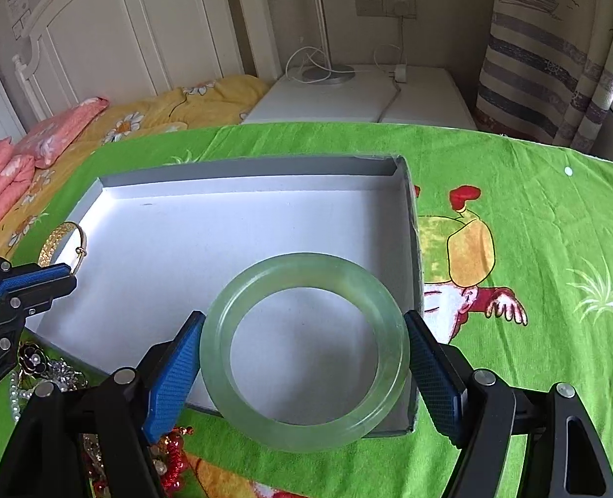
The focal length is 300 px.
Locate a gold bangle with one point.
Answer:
(56, 236)

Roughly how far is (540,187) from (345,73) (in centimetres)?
70.7

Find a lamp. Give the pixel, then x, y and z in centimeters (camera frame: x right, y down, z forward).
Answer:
[332,75], at (7.1, -47.4, 73.4)

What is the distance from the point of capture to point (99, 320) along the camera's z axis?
182 mm

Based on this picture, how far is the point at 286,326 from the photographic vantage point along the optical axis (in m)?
0.165

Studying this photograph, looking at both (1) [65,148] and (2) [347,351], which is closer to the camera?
(2) [347,351]

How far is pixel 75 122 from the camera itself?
3.012 ft

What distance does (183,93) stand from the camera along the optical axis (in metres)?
0.835

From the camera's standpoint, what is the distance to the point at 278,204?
8.82 inches

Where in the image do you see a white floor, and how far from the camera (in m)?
(253, 229), 0.213 m

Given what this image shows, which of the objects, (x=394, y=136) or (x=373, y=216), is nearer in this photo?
(x=373, y=216)

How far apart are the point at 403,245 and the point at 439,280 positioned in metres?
0.030

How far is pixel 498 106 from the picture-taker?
0.506 metres

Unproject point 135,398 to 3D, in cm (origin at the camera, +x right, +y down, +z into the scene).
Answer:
(-4.3, 3.9, 6.2)

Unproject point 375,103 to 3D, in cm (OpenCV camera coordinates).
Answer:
(15.8, -32.9, 61.8)

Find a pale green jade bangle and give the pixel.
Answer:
[303,357]

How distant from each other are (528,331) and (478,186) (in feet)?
0.400

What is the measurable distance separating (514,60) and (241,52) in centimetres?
79.9

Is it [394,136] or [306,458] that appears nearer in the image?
[306,458]

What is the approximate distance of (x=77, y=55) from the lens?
0.844 metres

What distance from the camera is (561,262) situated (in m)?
0.155
